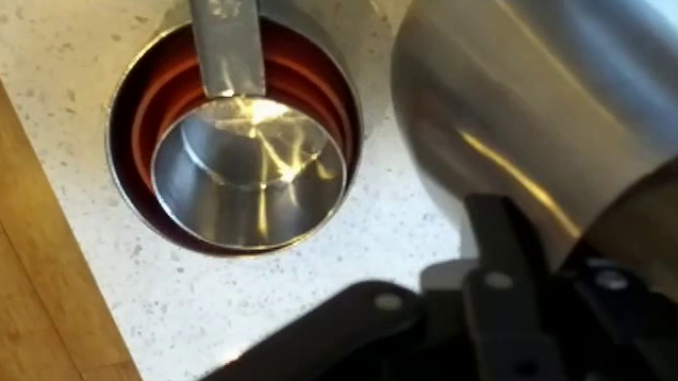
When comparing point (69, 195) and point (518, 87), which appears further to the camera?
point (69, 195)

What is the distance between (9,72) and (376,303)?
222mm

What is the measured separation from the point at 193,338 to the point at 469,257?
22.7cm

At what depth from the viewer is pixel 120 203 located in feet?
1.042

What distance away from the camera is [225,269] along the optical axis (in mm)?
335

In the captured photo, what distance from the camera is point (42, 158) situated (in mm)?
307

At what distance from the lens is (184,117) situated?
23.4 cm

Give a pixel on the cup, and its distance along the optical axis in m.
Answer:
(519,69), 0.179 m

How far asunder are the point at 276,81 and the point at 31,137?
12.1 centimetres

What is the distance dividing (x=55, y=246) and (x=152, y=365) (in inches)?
44.40

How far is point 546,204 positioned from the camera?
15.2 centimetres

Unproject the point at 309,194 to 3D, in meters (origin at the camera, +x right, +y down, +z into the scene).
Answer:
(-0.010, 0.001, 0.258)

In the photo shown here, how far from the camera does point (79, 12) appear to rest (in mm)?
281

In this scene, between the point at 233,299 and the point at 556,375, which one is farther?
the point at 233,299

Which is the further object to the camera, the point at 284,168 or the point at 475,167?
the point at 284,168

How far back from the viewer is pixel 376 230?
33.0 centimetres

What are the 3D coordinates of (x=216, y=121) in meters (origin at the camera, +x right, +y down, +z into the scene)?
(-0.037, -0.021, 0.239)

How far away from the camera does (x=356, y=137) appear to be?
0.261 m
